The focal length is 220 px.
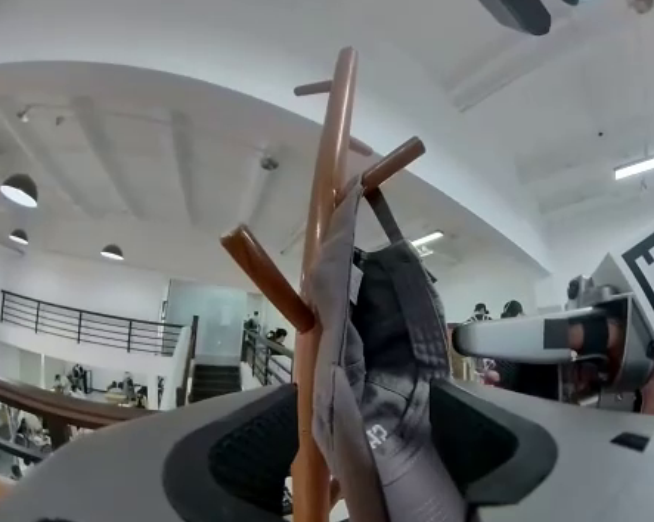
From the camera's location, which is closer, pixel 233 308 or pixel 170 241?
pixel 170 241

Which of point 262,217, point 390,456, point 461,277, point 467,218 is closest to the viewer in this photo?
point 390,456

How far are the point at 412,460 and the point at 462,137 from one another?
231.7cm

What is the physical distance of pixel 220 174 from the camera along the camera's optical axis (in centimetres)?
351.9

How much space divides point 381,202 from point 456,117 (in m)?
2.35

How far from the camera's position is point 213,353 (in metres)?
6.04

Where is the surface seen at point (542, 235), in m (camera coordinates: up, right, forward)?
(0.457, 3.229, 2.423)

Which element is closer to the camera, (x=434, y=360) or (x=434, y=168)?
(x=434, y=360)

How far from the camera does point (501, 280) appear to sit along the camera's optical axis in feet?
10.96

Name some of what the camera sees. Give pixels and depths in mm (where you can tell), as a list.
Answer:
- wooden coat stand (307,398)
- cap (381,398): 168 mm

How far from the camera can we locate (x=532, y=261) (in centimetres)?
202.4

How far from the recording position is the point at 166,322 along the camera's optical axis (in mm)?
5445

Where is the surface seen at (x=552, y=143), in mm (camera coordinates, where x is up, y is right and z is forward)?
(1500, 2601, 1669)

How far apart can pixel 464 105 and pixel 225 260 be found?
6142 millimetres

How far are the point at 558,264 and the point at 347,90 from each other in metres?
4.15

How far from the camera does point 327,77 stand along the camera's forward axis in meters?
1.07

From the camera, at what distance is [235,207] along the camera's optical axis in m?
4.45

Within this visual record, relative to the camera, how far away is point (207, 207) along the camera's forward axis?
4504 mm
